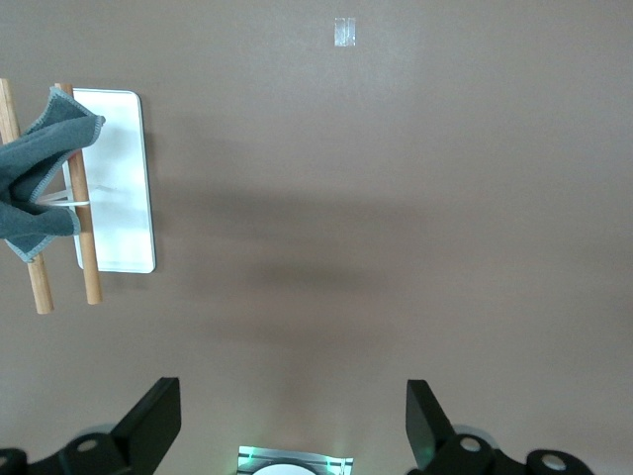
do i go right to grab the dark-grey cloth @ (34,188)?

no

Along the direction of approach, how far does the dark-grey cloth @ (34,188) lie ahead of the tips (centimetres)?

21.4

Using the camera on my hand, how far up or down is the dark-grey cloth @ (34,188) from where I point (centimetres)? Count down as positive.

-9.6

